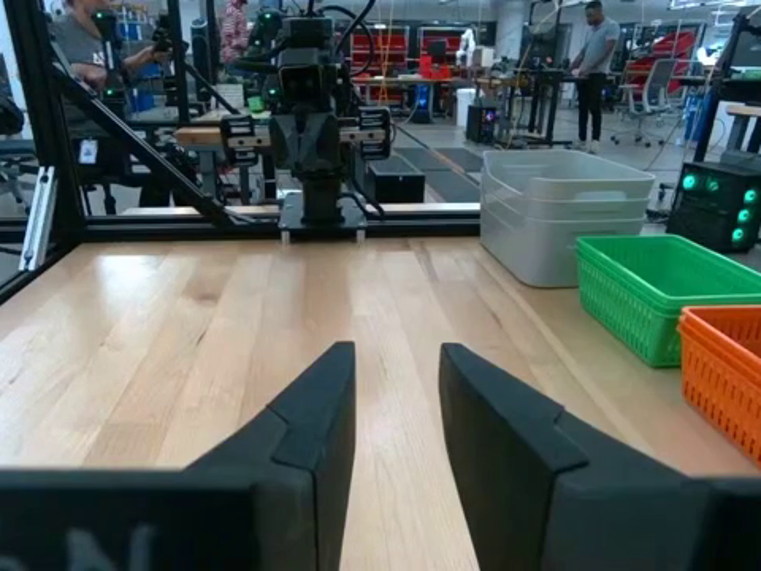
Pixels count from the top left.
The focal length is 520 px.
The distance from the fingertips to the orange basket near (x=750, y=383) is 319 millimeters.
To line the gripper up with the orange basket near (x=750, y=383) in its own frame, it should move 238 millimeters right and 112 millimeters down.
